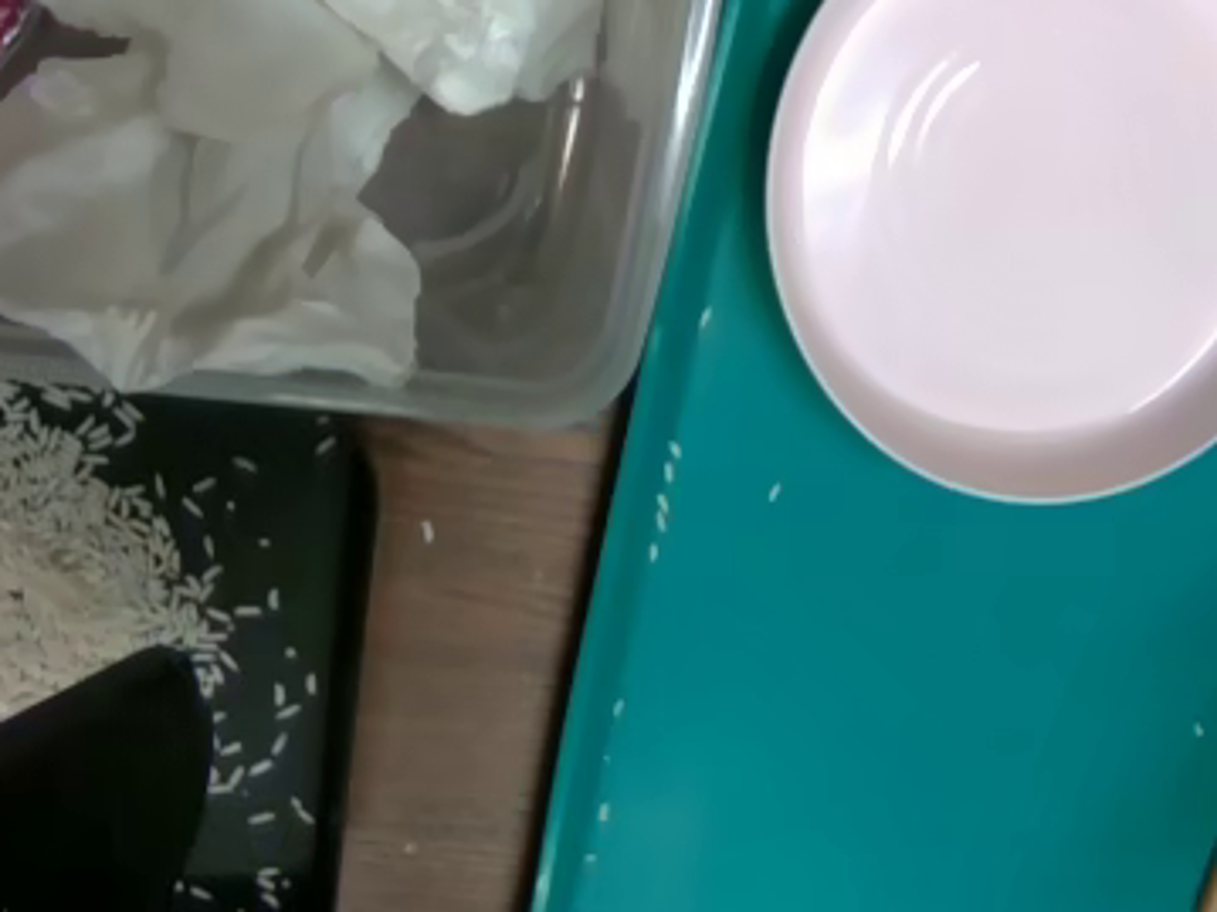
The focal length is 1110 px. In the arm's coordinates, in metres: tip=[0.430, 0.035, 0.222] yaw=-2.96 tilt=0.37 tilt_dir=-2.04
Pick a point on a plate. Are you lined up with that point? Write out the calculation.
Plate: at (1062, 154)
Going straight down, the gripper lands at: (585, 394)
Error right in the image ≈ 0.153 m
Error up in the image ≈ 0.047 m
Image right, in the arm's axes = (cos(yaw), sin(yaw)) = (cos(-2.96), sin(-2.96)) = (-0.984, -0.181)
Image up, in the arm's axes = (-sin(yaw), cos(yaw)) = (0.181, -0.984)
Move = error right × image right + error up × image up = 0.153 × (-0.984, -0.181) + 0.047 × (0.181, -0.984) = (-0.142, -0.074) m
Goal = tip + move = (0.430, 0.035) + (-0.142, -0.074) = (0.288, -0.039) m
Length of the move = √((-0.142)² + (-0.074)²) = 0.160 m
Lined up (within 0.02 m)? 0.160 ≥ 0.02, so no
